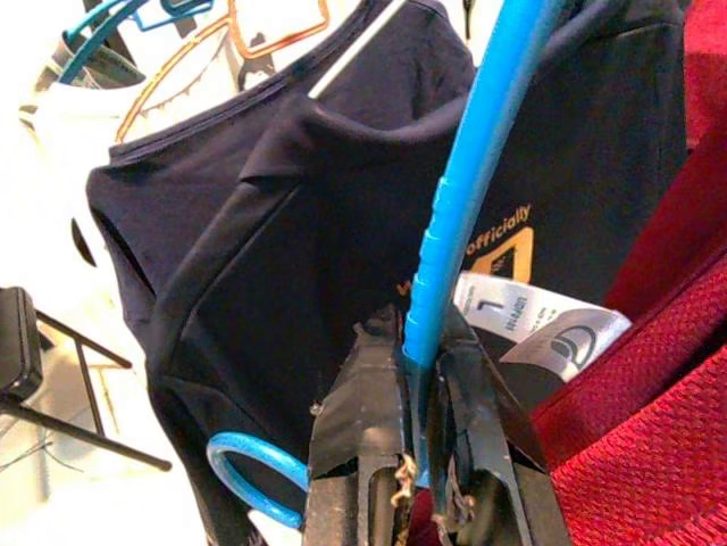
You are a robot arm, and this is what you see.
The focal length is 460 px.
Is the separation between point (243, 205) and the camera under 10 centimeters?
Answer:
nope
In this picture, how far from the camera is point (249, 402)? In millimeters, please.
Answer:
approx. 241 millimeters
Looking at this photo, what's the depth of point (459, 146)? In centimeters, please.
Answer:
approx. 6.5 centimeters
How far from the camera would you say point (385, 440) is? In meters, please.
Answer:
approx. 0.063 meters
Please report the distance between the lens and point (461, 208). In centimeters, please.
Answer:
approx. 6.7 centimeters
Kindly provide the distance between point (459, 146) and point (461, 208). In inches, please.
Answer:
approx. 0.3 inches
